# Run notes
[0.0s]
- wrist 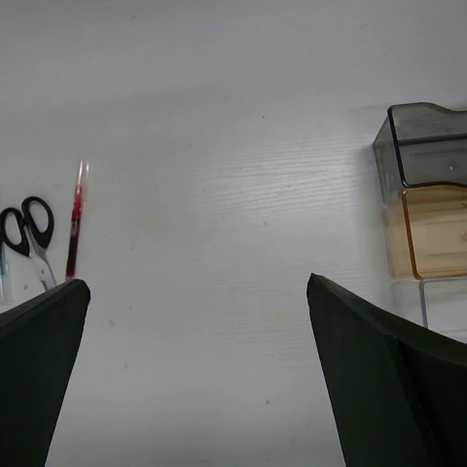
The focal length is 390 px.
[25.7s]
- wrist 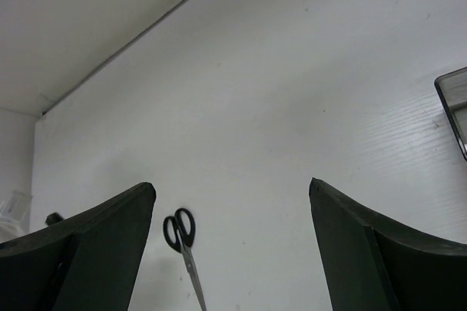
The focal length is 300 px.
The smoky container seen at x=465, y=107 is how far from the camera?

It's 0.24 m away.

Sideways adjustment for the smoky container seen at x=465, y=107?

I'd say 0.19 m right.

